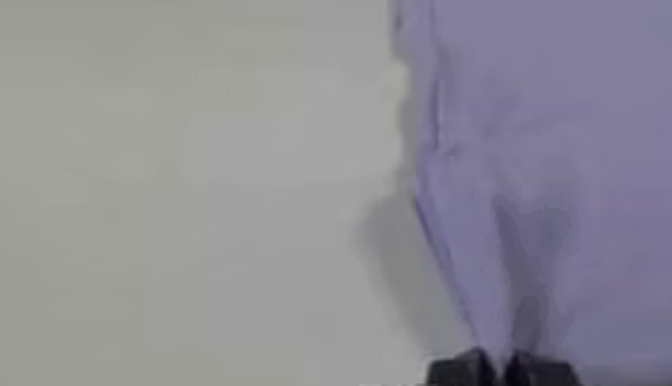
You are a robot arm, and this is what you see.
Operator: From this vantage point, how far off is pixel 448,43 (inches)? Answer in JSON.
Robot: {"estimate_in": 16.1}
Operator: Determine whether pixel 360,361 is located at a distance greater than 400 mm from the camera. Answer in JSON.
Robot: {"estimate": false}
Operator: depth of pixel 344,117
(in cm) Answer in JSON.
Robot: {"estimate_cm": 37.1}
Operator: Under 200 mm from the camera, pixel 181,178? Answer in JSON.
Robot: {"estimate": false}
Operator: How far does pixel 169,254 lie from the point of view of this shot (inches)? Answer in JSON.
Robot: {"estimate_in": 11.9}
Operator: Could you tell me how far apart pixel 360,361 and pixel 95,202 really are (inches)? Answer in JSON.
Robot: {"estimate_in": 5.7}
